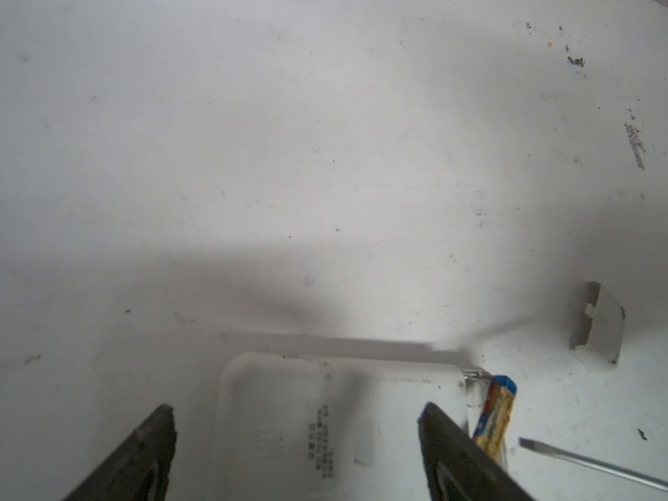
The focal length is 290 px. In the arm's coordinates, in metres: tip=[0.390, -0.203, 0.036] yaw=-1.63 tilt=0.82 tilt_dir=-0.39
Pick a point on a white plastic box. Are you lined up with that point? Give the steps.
White plastic box: pixel (268, 445)
Spot straight below the gripper: (283, 412)
Gap right in the image ~ -0.004 m
Gap up in the image ~ -0.009 m
Image right, in the arm's axes = (cos(yaw), sin(yaw)) = (cos(-1.63), sin(-1.63)) = (-0.059, -0.998)
Image up, in the arm's axes = (-sin(yaw), cos(yaw)) = (0.998, -0.059)
Move = gap right * image right + gap up * image up = -0.004 * (-0.059, -0.998) + (-0.009) * (0.998, -0.059) = (-0.009, 0.005) m
Target = tip + move = (0.390, -0.203) + (-0.009, 0.005) = (0.381, -0.198) m
Length of the move = sqrt((-0.009)**2 + 0.005**2) = 0.010 m
Lined up (within 0.02 m)? 0.010 < 0.02, so yes
